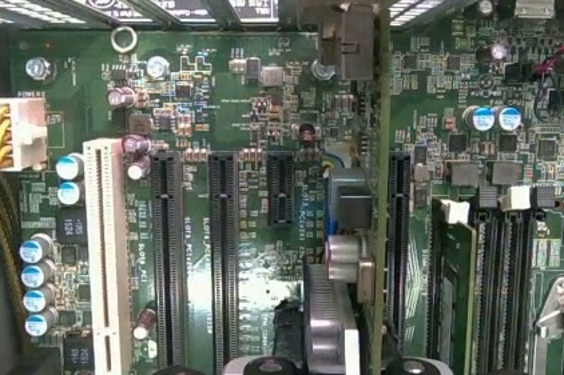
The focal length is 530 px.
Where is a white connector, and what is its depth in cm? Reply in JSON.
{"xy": [103, 152], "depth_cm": 17.4}
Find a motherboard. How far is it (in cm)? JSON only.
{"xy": [536, 210], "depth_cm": 19.1}
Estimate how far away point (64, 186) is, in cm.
18.0
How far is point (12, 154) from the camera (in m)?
0.163
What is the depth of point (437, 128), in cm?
19.1
